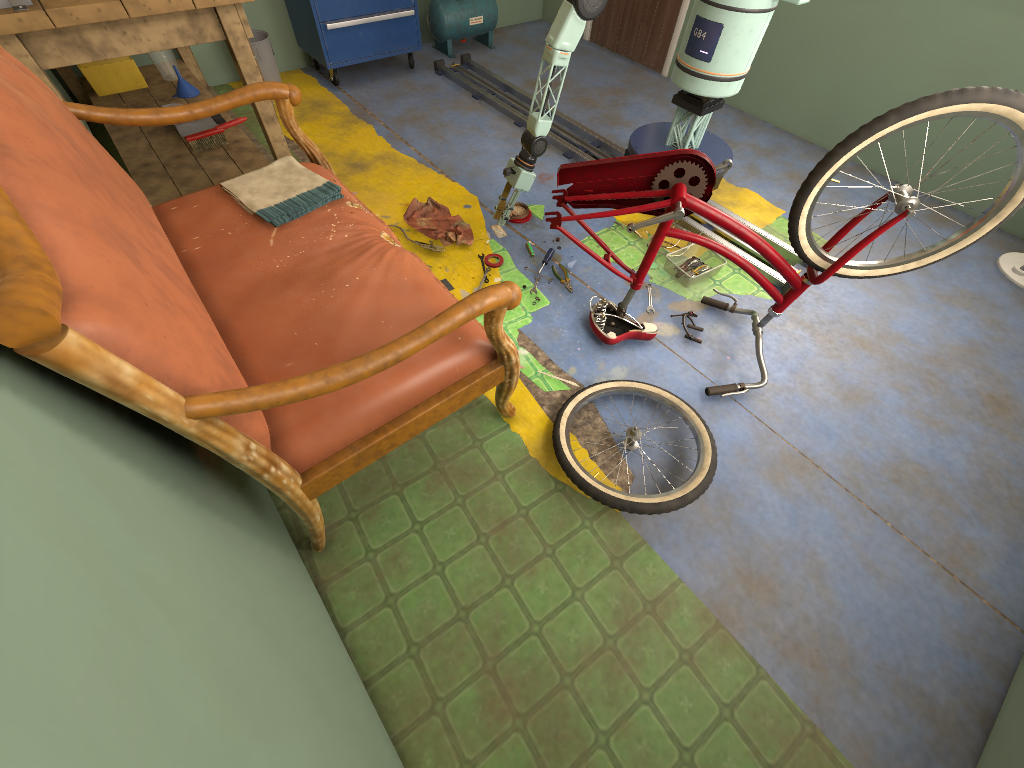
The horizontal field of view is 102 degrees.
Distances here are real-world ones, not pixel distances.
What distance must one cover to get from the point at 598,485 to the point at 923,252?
1.114 meters

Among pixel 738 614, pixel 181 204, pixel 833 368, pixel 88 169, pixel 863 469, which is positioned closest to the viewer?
pixel 88 169

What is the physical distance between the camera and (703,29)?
1.557 metres

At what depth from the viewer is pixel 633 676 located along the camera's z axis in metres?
1.011

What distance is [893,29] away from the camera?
2.144 m

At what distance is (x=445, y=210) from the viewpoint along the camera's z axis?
202.7 centimetres

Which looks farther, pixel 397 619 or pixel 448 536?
pixel 448 536

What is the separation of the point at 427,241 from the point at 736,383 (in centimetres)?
142.1

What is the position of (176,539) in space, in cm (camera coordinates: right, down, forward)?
(-45.7, 21.2, 56.7)

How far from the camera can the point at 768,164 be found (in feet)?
8.067

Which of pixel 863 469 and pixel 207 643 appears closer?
pixel 207 643

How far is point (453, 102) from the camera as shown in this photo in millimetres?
2709

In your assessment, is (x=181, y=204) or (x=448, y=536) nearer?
(x=448, y=536)

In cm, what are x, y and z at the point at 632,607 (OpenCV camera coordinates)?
(31.7, 58.8, 109.6)

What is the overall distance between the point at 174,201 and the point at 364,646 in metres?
1.398

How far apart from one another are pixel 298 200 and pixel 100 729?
4.305 feet

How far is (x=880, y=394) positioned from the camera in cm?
153.5

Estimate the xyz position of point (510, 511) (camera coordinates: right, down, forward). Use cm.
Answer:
(-0.4, 37.4, 122.2)

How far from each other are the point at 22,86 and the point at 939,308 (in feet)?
9.725

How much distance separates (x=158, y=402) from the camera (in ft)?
1.768

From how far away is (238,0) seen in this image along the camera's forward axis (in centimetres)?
133.0

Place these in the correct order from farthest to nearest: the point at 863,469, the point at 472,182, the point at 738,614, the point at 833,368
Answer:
the point at 472,182, the point at 833,368, the point at 863,469, the point at 738,614

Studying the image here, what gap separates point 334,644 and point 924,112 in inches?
69.46
